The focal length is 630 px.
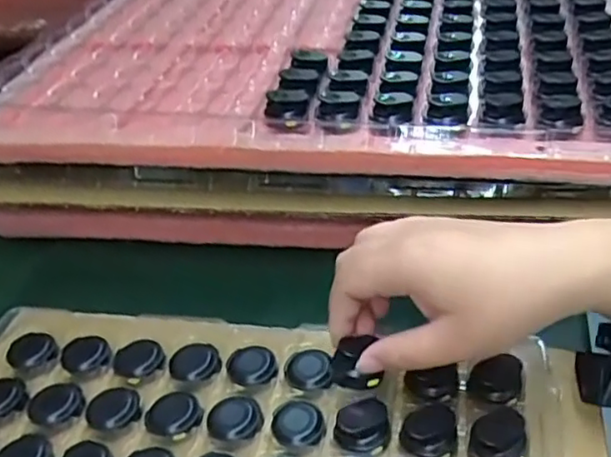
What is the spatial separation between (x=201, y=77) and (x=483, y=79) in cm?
21.9

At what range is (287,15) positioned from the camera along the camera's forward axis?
60.6cm

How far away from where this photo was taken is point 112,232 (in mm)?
512

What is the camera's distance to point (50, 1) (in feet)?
2.89

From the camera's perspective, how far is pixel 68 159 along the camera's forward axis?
0.47 metres

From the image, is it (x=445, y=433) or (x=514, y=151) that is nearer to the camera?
(x=445, y=433)

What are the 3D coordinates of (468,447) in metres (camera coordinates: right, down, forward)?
(0.086, 0.116, 0.320)

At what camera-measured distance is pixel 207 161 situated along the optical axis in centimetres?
44.7

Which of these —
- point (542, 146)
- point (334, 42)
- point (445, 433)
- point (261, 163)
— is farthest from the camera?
point (334, 42)

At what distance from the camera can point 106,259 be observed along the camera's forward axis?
0.53m

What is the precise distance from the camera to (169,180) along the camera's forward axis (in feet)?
1.59

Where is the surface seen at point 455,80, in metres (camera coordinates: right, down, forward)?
(0.106, -0.104, 0.443)

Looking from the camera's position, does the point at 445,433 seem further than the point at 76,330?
No

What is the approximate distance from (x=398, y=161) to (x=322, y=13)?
0.26 m

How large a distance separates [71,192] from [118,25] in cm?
20.3

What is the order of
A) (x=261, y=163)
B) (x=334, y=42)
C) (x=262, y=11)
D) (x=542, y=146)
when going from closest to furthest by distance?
(x=542, y=146) < (x=261, y=163) < (x=334, y=42) < (x=262, y=11)

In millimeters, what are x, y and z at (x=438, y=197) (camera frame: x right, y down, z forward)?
(93, -22, 438)

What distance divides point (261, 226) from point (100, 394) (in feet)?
0.54

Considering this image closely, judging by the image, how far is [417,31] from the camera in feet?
1.72

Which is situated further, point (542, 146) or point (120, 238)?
point (120, 238)

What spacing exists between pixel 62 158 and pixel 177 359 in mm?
176

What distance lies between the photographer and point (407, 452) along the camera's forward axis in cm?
32.3

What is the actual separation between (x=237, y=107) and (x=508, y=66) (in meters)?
0.20
